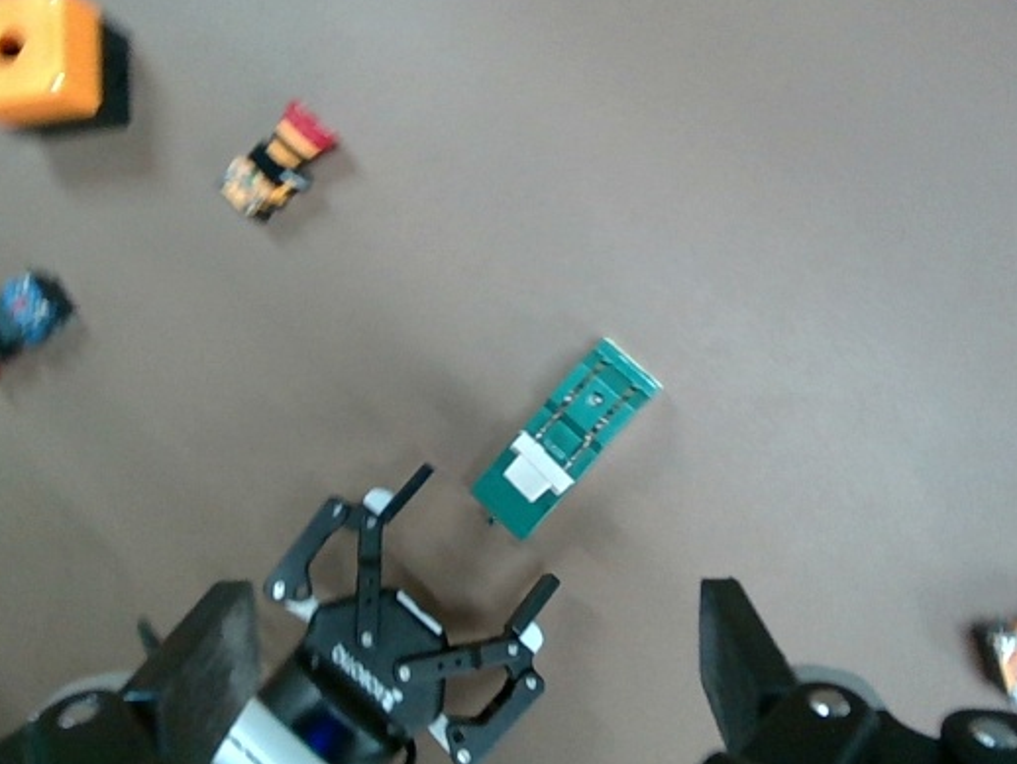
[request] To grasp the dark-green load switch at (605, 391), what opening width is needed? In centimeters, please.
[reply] About 4.3 centimeters.
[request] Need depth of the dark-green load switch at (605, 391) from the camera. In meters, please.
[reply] About 0.415 meters.
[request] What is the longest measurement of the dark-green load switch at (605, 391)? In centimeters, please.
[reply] About 12.1 centimeters.
